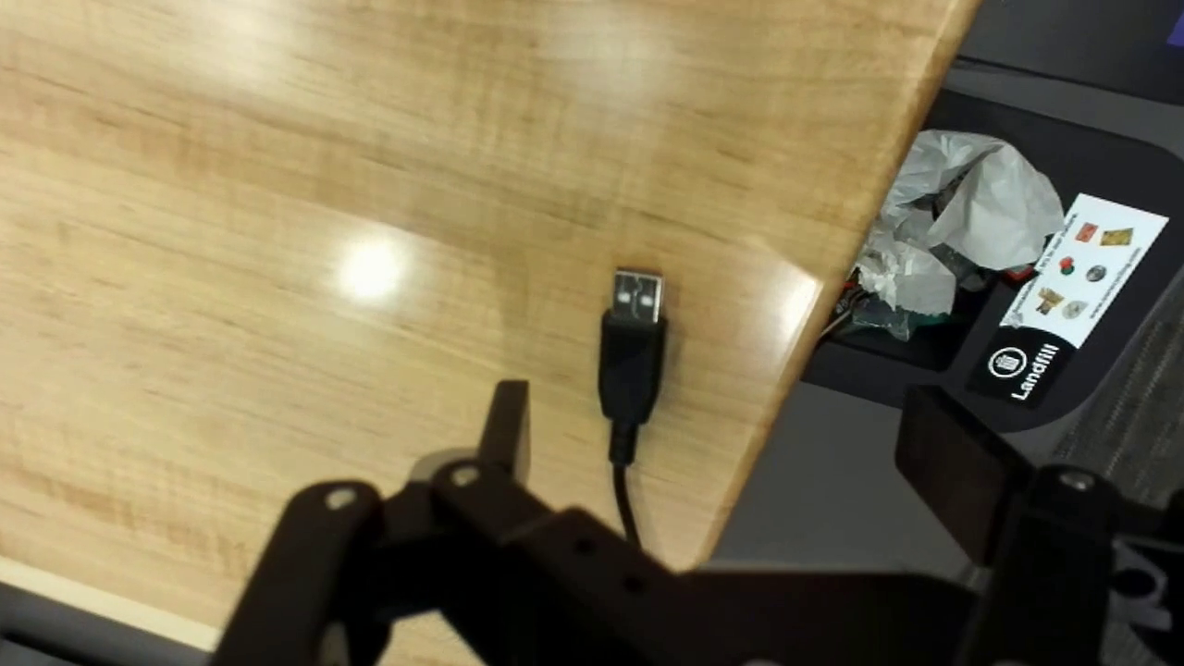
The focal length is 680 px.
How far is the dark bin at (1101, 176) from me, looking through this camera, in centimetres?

56.8 centimetres

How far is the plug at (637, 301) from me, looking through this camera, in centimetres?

17.2 centimetres

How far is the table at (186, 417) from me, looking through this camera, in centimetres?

22.3 centimetres

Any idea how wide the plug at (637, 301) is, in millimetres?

16 millimetres

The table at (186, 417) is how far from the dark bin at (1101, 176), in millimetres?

676 millimetres

